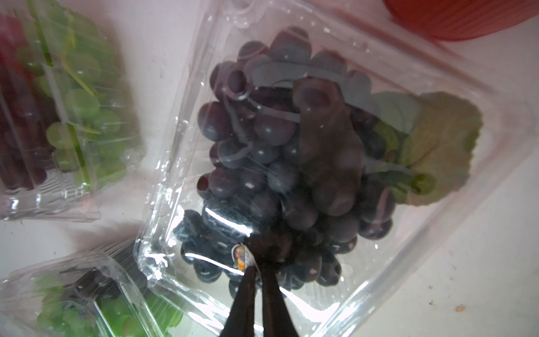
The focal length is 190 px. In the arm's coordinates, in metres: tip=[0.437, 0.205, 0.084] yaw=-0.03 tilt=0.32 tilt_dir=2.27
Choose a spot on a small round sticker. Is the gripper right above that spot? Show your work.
Small round sticker: at (241, 256)
Spot straight below the gripper: (279, 211)
Offset right in the image ≈ -0.011 m
Offset up in the image ≈ 0.008 m (measured in the arm's xy plane; from this camera angle, the point appears below the landing spot)
Image right, in the arm's axes = (cos(yaw), sin(yaw)) = (cos(-0.03), sin(-0.03)) = (1.000, -0.030)
Image up, in the arm's axes = (-sin(yaw), cos(yaw)) = (0.030, 1.000)
Move = offset right × image right + offset up × image up = -0.011 × (1.000, -0.030) + 0.008 × (0.030, 1.000) = (-0.011, 0.008) m
Goal = tip + move = (0.437, 0.205) + (-0.011, 0.008) = (0.426, 0.213) m
Distance to move = √((-0.011)² + 0.008²) = 0.014 m
Lined up (within 0.02 m)? 0.014 < 0.02, so yes
